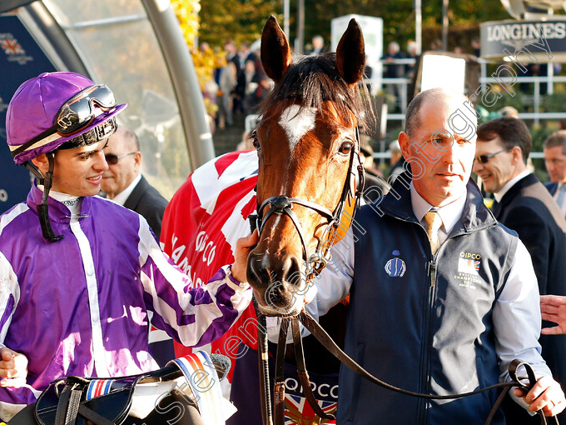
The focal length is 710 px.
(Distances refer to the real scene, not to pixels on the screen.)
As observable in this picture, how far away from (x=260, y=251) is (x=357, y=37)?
78cm

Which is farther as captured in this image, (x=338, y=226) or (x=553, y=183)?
(x=553, y=183)

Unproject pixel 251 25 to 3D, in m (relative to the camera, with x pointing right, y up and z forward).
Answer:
(-1.14, 6.81, 25.91)

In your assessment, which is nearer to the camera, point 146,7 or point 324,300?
point 324,300

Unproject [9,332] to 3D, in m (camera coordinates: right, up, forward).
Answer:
(-0.74, -0.32, 1.92)

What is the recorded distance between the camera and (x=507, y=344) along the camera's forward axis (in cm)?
224

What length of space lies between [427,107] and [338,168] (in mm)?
386

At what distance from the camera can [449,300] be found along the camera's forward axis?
2161 millimetres

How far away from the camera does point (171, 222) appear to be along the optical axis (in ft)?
12.4

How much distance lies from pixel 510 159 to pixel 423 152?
179 centimetres

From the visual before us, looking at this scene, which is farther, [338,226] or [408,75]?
[408,75]

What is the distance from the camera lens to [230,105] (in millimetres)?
17729

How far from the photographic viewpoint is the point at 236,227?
9.42 feet

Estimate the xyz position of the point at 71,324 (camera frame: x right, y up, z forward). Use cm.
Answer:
(-58, -31, 194)

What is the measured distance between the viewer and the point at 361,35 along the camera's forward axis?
7.22 feet

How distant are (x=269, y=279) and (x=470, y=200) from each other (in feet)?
2.69

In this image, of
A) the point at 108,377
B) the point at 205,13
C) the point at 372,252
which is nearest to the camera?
the point at 108,377

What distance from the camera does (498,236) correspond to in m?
2.27

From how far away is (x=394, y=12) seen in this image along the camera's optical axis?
29.3 m

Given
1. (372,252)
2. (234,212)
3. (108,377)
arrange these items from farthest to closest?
(234,212), (372,252), (108,377)

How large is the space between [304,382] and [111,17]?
15.6 feet

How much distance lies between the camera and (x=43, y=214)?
193cm

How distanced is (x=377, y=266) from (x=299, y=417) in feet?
2.19
